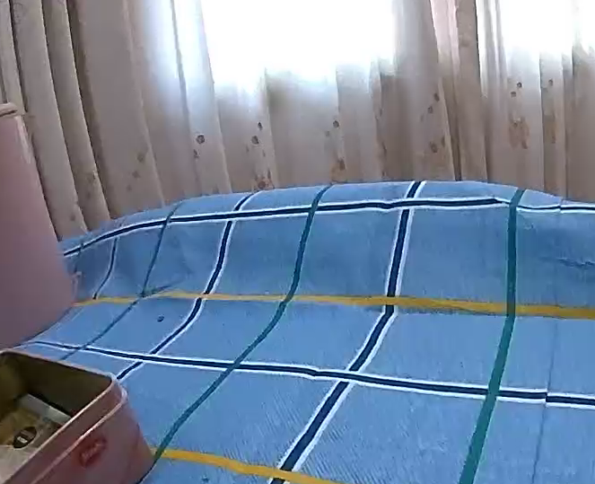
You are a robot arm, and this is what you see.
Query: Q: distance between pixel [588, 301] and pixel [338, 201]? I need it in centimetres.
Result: 20.2 cm.
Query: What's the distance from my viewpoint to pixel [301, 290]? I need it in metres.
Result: 0.393 m.
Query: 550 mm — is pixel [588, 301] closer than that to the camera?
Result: Yes.
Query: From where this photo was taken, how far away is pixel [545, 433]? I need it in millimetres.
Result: 208 mm.
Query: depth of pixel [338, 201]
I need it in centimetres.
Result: 42.4 cm.
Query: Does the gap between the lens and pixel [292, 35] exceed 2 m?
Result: No.
